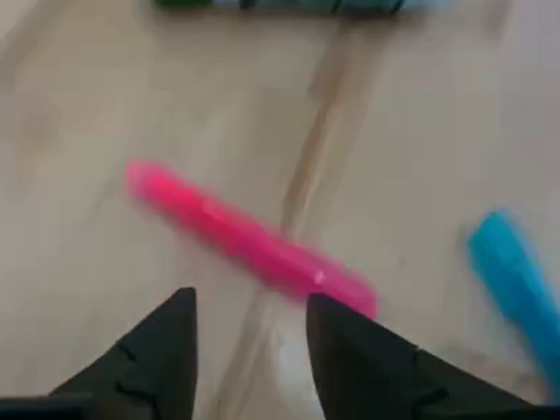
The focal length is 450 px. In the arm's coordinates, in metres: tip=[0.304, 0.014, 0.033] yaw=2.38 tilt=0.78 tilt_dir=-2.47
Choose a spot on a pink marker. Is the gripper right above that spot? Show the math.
Pink marker: pixel (246, 243)
Spot straight below the gripper: (237, 334)
Gap right in the picture ≈ 0.001 m
Gap up in the picture ≈ 0.026 m
Picture right, in the arm's axes = (cos(yaw), sin(yaw)) = (cos(2.38), sin(2.38)) = (-0.724, 0.690)
Picture up, in the arm's axes = (-sin(yaw), cos(yaw)) = (-0.690, -0.724)
Move = gap right × picture right + gap up × picture up = 0.001 × (-0.724, 0.690) + 0.026 × (-0.690, -0.724) = (-0.019, -0.018) m
Goal = tip + move = (0.304, 0.014) + (-0.019, -0.018) = (0.285, -0.004) m
Distance to move = √((-0.019)² + (-0.018)²) = 0.026 m
Lined up (within 0.02 m)? 0.026 ≥ 0.02, so no
